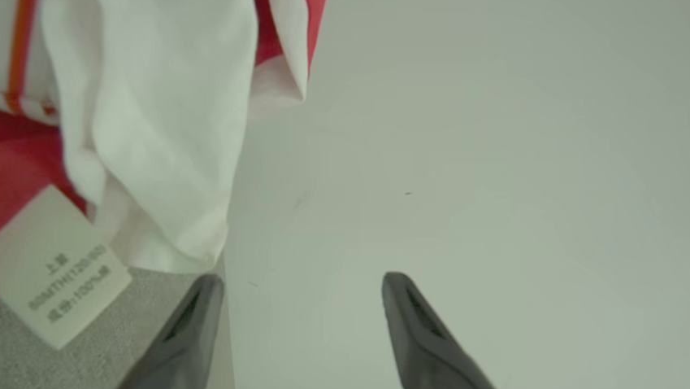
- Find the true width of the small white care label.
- 3 centimetres.
